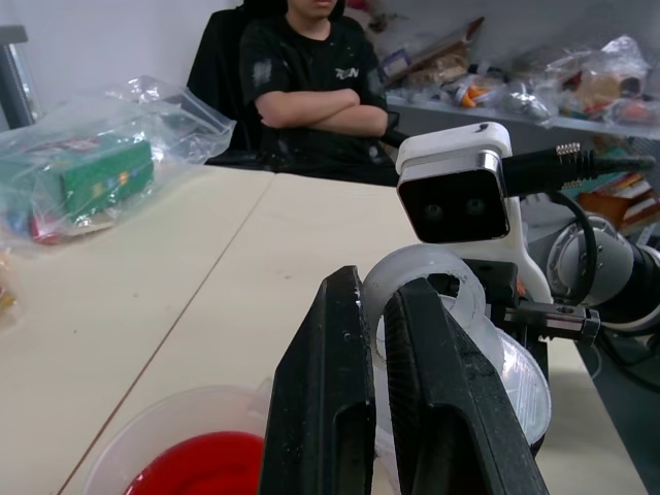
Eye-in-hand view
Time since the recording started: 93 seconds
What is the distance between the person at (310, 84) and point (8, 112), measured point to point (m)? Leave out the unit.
0.624
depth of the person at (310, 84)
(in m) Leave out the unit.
1.003
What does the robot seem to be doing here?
Possibly handling a clear plastic cup.
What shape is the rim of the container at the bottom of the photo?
The container's rim is round.
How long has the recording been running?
93 seconds
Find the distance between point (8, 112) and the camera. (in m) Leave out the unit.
0.731
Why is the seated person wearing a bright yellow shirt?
The shirt is black, not yellow.
